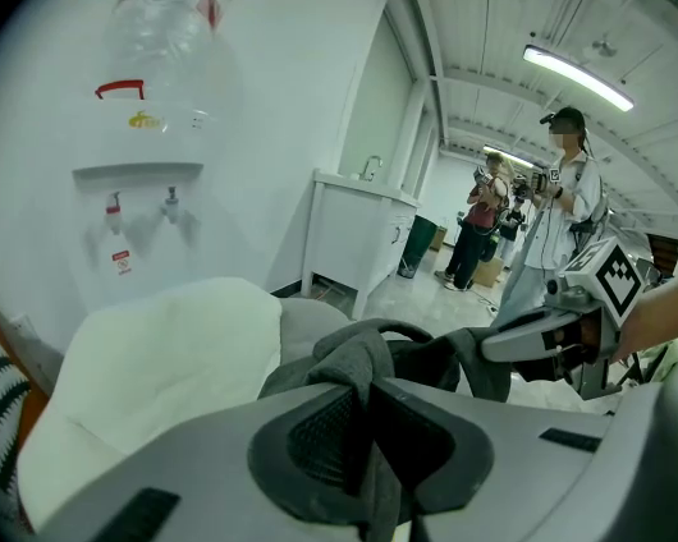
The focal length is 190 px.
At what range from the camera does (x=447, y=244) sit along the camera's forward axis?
14.481ft

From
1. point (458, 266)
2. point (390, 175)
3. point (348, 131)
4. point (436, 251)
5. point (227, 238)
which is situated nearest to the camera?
point (227, 238)

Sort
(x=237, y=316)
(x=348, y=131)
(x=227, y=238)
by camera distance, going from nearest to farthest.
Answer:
(x=237, y=316), (x=227, y=238), (x=348, y=131)

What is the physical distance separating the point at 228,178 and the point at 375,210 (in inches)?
27.28

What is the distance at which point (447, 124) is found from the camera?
306.4 cm

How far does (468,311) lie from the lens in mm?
1624

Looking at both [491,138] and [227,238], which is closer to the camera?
[227,238]

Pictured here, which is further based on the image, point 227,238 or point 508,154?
point 508,154

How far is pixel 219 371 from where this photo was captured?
30.4 cm

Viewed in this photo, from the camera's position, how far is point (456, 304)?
5.605 ft

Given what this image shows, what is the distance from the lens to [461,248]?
6.912ft

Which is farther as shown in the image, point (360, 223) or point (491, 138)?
point (491, 138)

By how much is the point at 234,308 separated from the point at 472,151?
5.508 meters

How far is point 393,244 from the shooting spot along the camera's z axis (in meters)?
1.341

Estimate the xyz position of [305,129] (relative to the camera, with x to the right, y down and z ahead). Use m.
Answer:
(-0.187, -0.725, 0.880)

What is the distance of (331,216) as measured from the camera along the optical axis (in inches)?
44.03

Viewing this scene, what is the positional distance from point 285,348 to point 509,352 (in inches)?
16.85

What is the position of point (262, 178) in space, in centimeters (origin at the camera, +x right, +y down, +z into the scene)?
(-34.8, -42.0, 81.9)

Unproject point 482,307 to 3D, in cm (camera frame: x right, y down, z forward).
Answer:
(157.1, 38.5, 174.4)

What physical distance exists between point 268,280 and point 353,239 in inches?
21.51

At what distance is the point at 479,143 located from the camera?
3.283 meters

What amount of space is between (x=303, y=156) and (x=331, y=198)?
0.277m

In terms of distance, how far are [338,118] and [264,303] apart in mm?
1178
